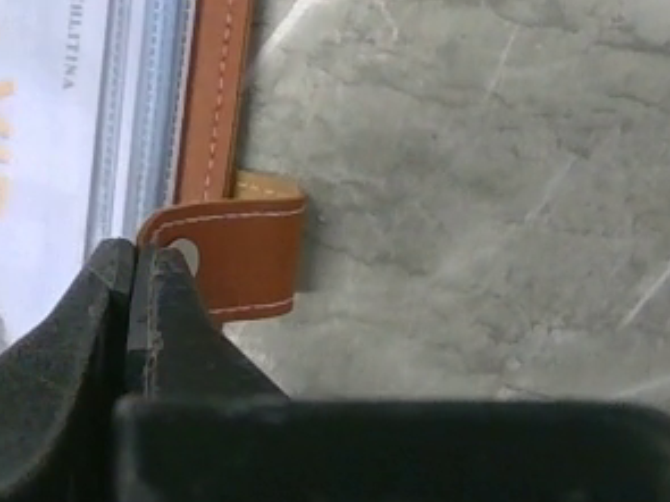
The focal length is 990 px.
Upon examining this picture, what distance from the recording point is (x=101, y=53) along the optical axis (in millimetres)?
172

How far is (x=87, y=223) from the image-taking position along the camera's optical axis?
178mm

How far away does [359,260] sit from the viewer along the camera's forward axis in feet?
0.601

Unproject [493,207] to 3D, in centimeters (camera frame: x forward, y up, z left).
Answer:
(17.7, 0.8, -2.7)

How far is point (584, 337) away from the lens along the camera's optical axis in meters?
0.179

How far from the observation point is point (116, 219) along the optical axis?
0.177 m

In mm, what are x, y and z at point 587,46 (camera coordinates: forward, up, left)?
(169, 34, -41)

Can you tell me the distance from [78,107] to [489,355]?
0.281 feet

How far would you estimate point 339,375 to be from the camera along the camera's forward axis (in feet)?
0.617

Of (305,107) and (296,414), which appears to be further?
(305,107)

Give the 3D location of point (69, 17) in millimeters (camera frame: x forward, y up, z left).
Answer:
(171, 42, 48)

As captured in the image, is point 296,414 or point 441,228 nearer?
point 296,414

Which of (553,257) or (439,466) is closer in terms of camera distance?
(439,466)

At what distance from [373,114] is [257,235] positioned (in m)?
0.030

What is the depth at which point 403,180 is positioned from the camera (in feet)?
0.588

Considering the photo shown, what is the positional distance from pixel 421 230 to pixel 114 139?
5.7cm

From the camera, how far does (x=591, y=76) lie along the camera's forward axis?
17.0 cm

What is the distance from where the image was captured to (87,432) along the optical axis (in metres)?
0.080

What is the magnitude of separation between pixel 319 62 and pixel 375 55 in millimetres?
10

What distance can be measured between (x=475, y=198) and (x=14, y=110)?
0.279ft
